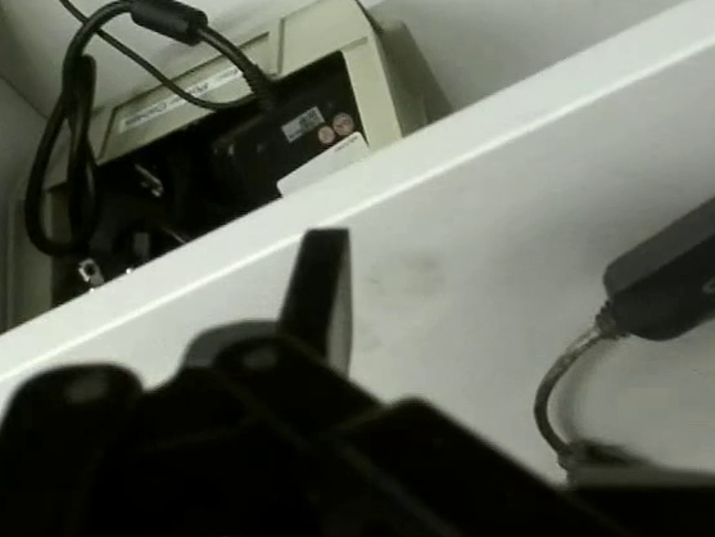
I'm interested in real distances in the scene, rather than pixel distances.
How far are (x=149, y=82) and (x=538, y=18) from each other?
0.764 ft

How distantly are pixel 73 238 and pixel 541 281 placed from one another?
1.026 feet

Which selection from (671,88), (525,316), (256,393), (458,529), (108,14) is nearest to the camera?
(458,529)

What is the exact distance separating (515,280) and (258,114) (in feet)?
0.878

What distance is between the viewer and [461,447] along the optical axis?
91 mm

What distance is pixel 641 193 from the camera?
0.216 m

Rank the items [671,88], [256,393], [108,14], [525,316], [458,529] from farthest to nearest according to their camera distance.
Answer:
[108,14] → [525,316] → [671,88] → [256,393] → [458,529]

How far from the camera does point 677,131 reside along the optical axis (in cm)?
20.5

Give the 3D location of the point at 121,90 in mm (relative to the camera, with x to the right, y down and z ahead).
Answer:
(-133, -102, 544)

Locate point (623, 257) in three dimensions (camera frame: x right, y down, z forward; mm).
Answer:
(65, -3, 227)

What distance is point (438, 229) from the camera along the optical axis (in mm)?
223

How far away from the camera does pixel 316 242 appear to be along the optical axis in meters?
0.151

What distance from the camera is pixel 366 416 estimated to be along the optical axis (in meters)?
0.097

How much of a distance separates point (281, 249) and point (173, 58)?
1.073 feet

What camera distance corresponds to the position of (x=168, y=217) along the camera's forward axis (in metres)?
0.484

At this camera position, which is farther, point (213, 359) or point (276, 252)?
point (276, 252)

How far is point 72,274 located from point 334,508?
0.410m

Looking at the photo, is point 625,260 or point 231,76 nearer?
point 625,260

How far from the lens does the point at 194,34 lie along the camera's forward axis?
1.549 feet

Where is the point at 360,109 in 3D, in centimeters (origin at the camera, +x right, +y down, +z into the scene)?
(0.2, -7.6, 44.8)

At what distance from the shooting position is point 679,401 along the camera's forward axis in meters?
0.269

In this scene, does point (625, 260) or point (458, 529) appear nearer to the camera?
point (458, 529)

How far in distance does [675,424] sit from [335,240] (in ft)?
0.550
